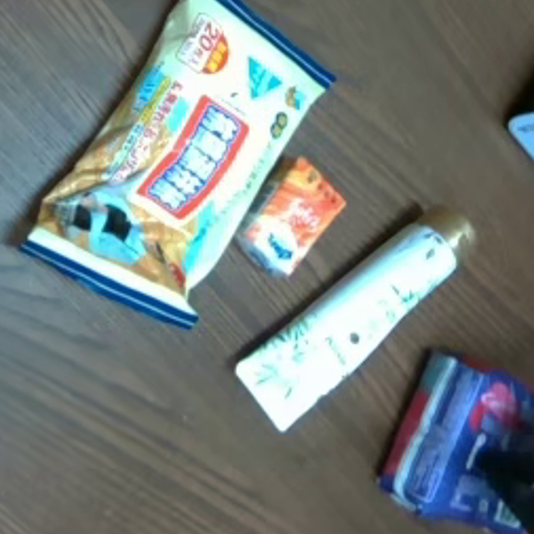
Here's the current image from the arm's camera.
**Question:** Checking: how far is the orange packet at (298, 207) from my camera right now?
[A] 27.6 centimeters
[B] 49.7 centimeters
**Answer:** B

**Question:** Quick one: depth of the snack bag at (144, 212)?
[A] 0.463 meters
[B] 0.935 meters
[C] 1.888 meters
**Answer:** A

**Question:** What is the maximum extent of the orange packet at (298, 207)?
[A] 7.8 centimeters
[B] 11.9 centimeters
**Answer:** A

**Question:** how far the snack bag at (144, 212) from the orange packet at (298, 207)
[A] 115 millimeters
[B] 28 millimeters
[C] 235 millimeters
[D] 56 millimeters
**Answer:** A

